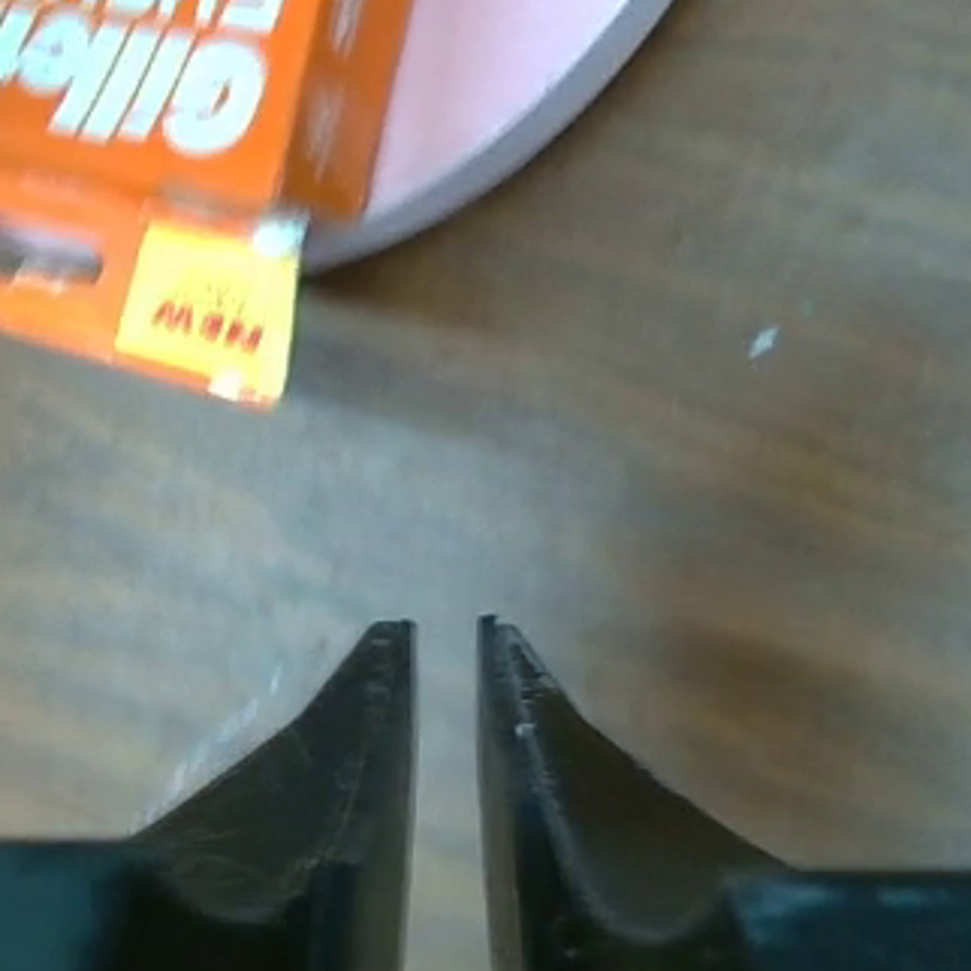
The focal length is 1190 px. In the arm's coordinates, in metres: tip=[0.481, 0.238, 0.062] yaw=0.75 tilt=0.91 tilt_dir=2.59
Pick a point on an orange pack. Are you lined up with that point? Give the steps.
Orange pack: at (82, 4)
Where the gripper would land if it went straight down: (534, 613)
Error right in the image ≈ -0.044 m
Error up in the image ≈ 0.082 m
Image right, in the arm's axes = (cos(yaw), sin(yaw)) = (cos(0.75), sin(0.75)) = (0.732, 0.682)
Image up, in the arm's axes = (-sin(yaw), cos(yaw)) = (-0.682, 0.732)
Move = error right × image right + error up × image up = -0.044 × (0.732, 0.682) + 0.082 × (-0.682, 0.732) = (-0.088, 0.030) m
New position = tip + move = (0.481, 0.238) + (-0.088, 0.030) = (0.393, 0.268) m
Distance to move = √((-0.088)² + 0.030²) = 0.093 m
Lined up (within 0.02 m)? 0.093 ≥ 0.02, so no
